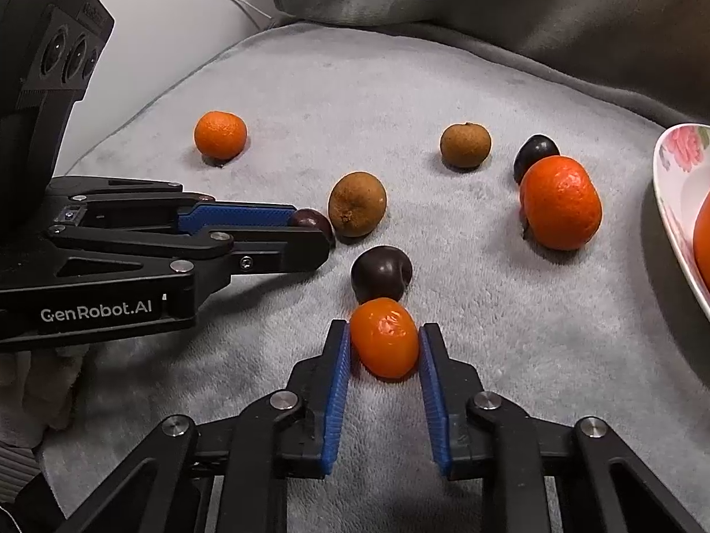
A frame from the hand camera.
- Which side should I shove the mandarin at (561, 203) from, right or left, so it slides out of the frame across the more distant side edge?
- Right.
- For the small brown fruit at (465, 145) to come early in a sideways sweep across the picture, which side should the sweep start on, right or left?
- Right.
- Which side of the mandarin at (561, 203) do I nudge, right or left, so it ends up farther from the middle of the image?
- Left.
